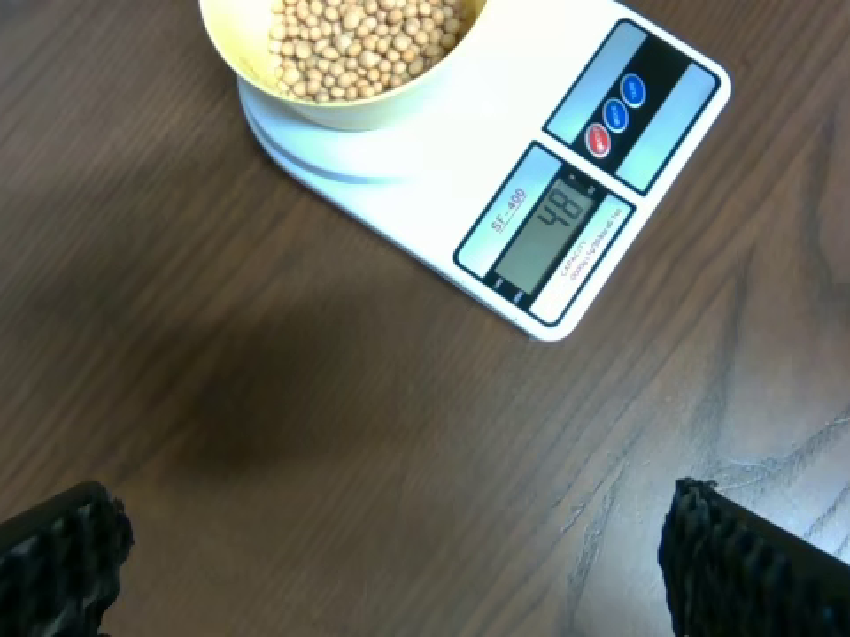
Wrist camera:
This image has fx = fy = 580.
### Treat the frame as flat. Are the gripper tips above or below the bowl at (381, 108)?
In the frame, the gripper tips are below the bowl at (381, 108).

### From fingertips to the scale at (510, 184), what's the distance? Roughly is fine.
About 20cm straight-line.

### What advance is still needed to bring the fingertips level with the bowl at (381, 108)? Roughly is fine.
Estimated 16cm.

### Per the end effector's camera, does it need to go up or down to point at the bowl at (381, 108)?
Should be up.

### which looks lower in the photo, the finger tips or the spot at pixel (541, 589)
The spot at pixel (541, 589) is lower in the photo.

